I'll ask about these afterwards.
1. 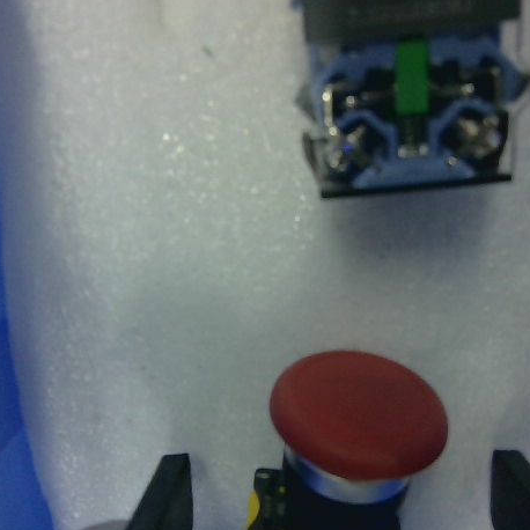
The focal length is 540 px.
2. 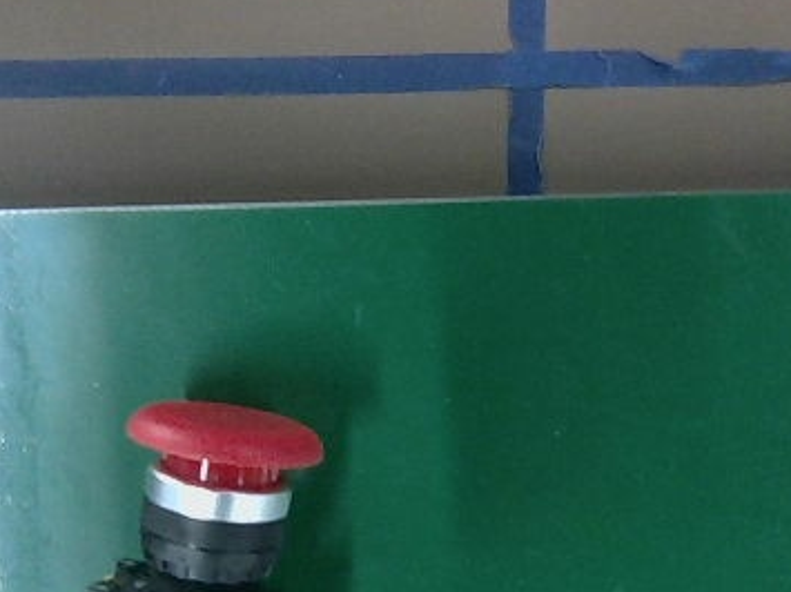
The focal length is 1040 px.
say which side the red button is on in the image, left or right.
Left.

